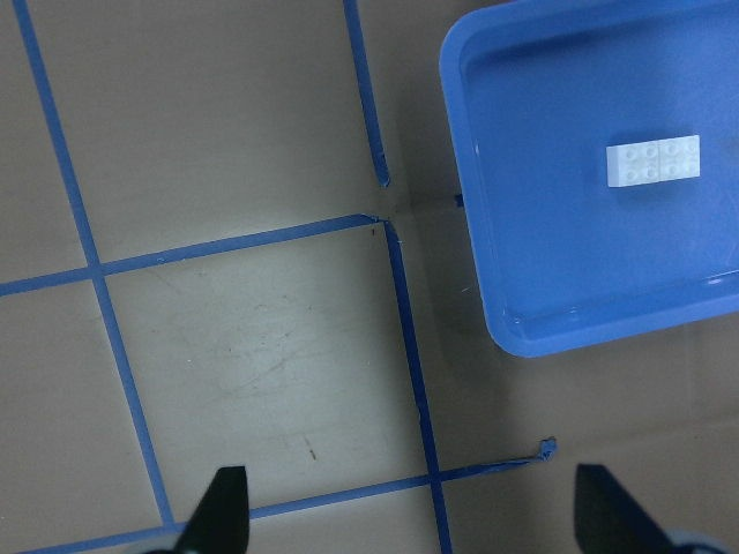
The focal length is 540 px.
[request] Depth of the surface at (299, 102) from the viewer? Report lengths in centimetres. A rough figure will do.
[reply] Roughly 42 centimetres.
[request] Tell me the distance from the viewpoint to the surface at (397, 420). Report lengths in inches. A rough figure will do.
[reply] The camera is 18 inches from the surface at (397, 420).
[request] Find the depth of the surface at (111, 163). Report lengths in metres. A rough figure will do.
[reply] The depth is 0.42 metres.
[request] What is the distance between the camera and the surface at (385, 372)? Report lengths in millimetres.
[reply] Depth: 459 millimetres.
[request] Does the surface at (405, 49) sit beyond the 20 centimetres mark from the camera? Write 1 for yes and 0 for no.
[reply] 1
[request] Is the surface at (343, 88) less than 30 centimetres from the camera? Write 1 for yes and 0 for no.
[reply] 0
